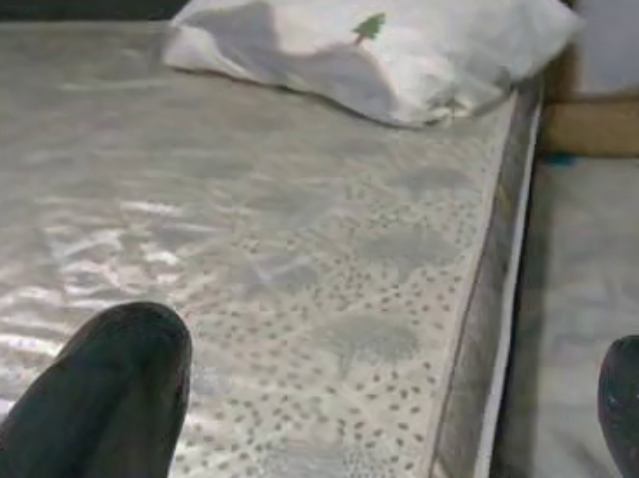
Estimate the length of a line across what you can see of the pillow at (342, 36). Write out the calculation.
Actual size: about 66.2 cm
Edges: (172, 21), (555, 55)
Size in pixels = sqrt((555 - 172)^2 + (55 - 21)^2) = 385 px
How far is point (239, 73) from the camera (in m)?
1.220
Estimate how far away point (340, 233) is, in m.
0.817
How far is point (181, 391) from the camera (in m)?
0.097
